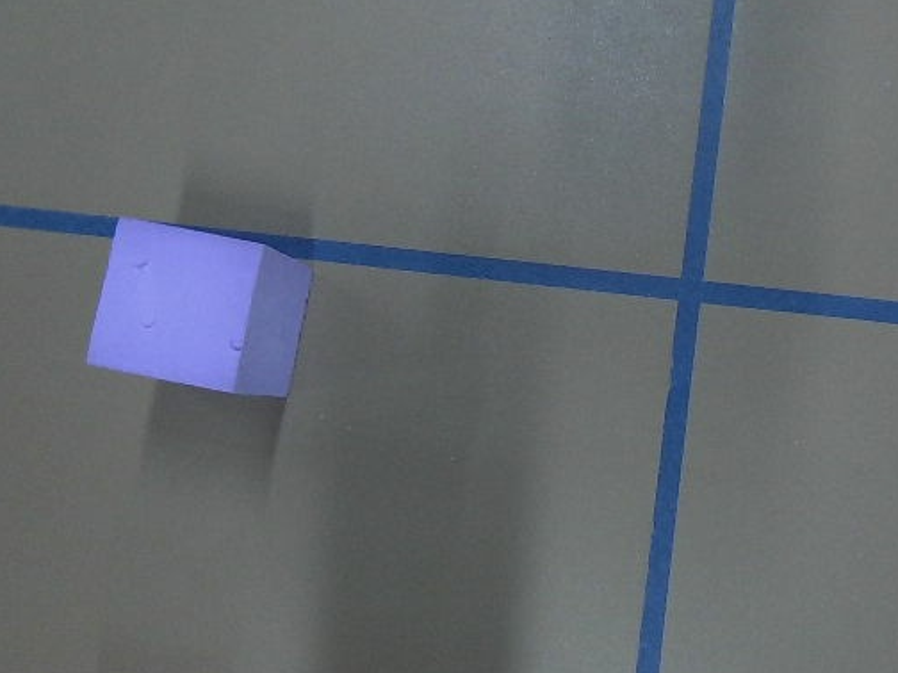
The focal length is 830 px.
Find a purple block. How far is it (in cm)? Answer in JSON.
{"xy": [202, 310], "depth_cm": 32.5}
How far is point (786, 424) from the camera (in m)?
0.370
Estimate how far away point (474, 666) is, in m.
0.369
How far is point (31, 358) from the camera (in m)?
0.389
